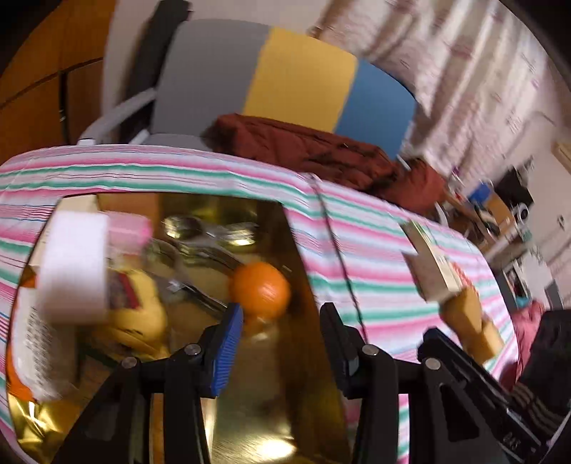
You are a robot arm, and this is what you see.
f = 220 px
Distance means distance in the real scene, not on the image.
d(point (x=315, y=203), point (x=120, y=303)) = 31.9 centimeters
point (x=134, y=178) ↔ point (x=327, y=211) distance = 31.3 centimeters
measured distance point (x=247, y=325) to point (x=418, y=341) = 24.4 centimeters
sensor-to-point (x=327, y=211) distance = 34.8 centimeters
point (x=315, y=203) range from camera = 36.3 centimeters
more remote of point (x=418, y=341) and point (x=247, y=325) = point (x=418, y=341)
